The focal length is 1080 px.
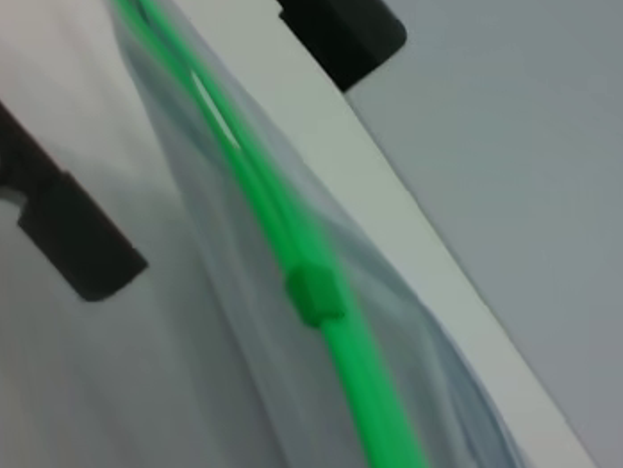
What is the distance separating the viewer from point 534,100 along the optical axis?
1.659 feet

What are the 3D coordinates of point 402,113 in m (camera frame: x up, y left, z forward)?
(0.063, -0.048, 0.565)

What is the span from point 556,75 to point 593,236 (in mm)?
76

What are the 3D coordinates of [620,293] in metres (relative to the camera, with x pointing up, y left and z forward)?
(-0.027, -0.140, 0.495)

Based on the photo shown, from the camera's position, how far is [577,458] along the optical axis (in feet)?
1.666

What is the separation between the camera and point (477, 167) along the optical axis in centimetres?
53.8

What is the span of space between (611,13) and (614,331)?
0.475 feet

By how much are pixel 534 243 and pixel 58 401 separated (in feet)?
0.831

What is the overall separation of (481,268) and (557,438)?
9.1cm

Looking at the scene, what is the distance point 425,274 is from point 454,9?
0.430 ft

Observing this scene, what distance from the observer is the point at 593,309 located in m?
0.507

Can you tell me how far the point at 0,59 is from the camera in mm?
442

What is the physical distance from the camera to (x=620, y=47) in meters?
0.468

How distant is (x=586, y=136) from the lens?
490 mm

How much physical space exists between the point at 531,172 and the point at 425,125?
0.066m

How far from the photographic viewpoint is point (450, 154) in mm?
548

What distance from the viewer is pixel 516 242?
1.739 ft

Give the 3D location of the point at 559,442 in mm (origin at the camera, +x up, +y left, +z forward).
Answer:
(-95, -114, 507)
